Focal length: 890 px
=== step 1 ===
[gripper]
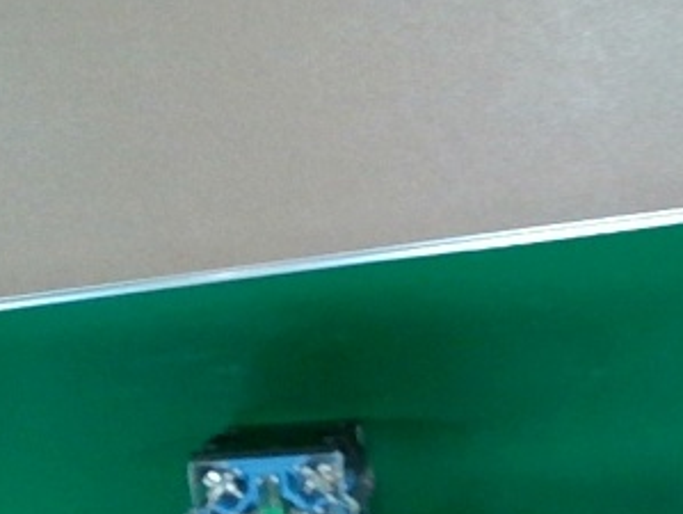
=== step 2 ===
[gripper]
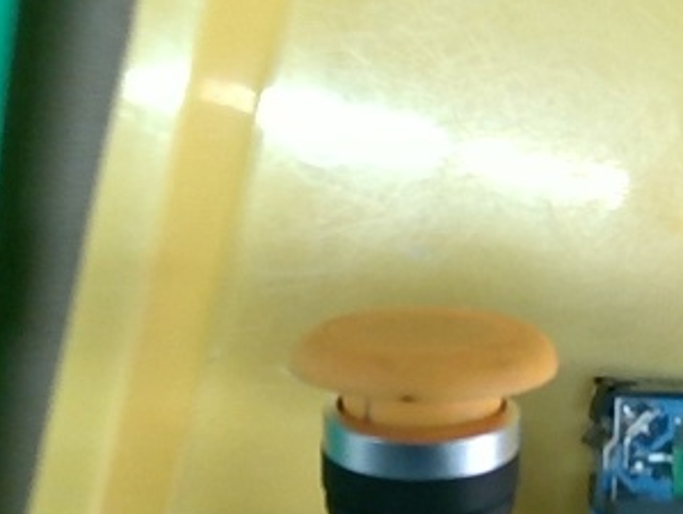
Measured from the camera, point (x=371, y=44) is 21.8 centimeters away.
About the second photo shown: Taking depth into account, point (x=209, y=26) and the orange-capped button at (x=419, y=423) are 11.0 centimeters apart.
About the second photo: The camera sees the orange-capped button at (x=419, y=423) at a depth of 12.9 centimeters.
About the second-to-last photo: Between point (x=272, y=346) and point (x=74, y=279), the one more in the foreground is point (x=272, y=346).
